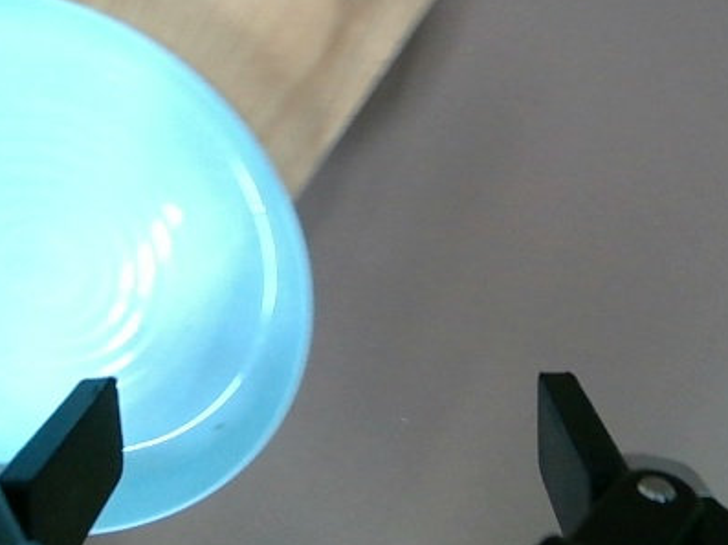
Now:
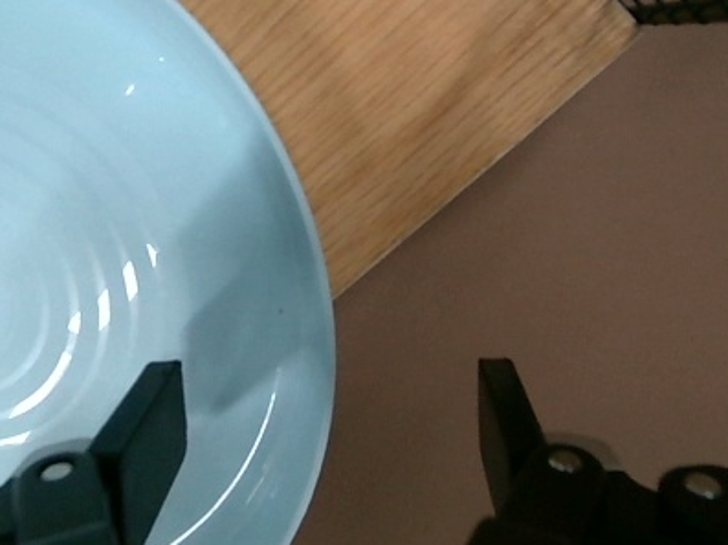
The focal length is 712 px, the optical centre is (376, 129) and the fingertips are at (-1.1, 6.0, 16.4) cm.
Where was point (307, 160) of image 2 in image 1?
[253, 108]
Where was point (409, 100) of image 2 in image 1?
[308, 49]
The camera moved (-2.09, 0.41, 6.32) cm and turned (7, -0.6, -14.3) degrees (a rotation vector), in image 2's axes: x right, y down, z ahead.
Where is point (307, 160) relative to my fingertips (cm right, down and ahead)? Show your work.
Match in image 1: (253, 108)
Lens distortion: small
Corrected for the turn = (253, 108) rotated by (-7, 0.6, 14.3) degrees = (259, 165)
Shift in x = 259 − 307 = -48 px
Pixels from centre = 259 − 376 = -117 px
Depth = (focal length × move right − pixels from centre × move ahead) / shift = (712 × (-2.09) − (-117) × 6.32) / (-48) = (-1488.08 − (-739.44)) / (-48) = -748.64 / (-48) = 15.6 cm
Right of the camera = (x − centre x) × depth / focal length = (307 − 376) × 15.6 / 712 = -1.5 cm
Down from the camera = (y − centre y) × depth / focal length = (160 − 129) × 15.6 / 712 = 0.7 cm
Offset = (right, down, depth) − fingertips = (-1.5, 0.7, 15.6) − (-1.1, 6.0, 16.4) = (-0.4, -5.3, -0.8) cm
Between the fingers? no
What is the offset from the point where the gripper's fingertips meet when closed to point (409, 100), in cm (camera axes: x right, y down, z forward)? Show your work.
Match in image 1: (308, 49)
Lens distortion: small
Corrected for the turn = (308, 49) rotated by (-7, 0.6, 14.3) degrees = (327, 122)
Shift in x = 327 − 409 = -82 px
Pixels from centre = 327 − 376 = -49 px
Depth = (focal length × move right − pixels from centre × move ahead) / shift = (712 × (-2.09) − (-49) × 6.32) / (-82) = (-1488.08 − (-309.68)) / (-82) = -1178.4 / (-82) = 14.4 cm
Right of the camera = (x − centre x) × depth / focal length = (409 − 376) × 14.4 / 712 = 0.7 cm
Down from the camera = (y − centre y) × depth / focal length = (100 − 129) × 14.4 / 712 = -0.6 cm
Offset = (right, down, depth) − fingertips = (0.7, -0.6, 14.4) − (-1.1, 6.0, 16.4) = (1.8, -6.6, -2.0) cm
Between the fingers? no
